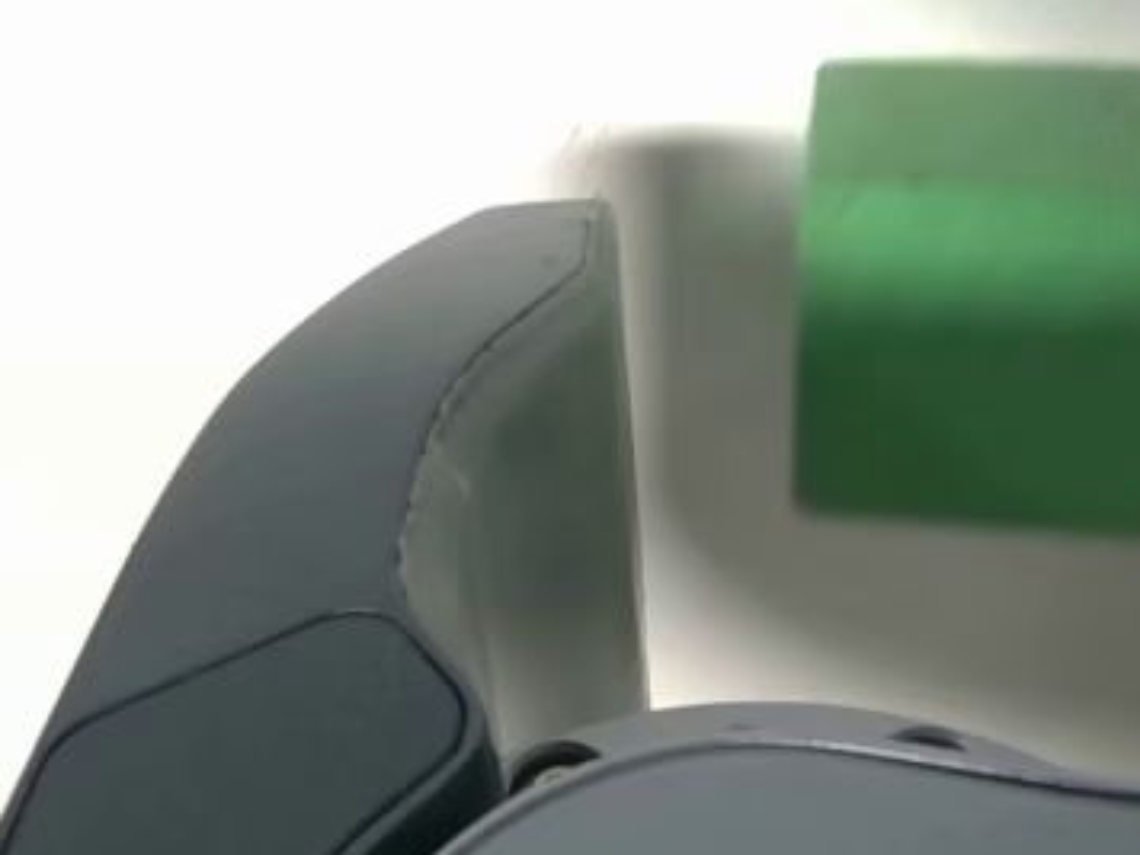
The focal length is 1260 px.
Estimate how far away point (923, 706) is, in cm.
20.0
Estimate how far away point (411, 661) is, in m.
0.071
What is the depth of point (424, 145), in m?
0.168
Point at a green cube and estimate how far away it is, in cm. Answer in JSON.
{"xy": [1019, 228], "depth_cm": 11.7}
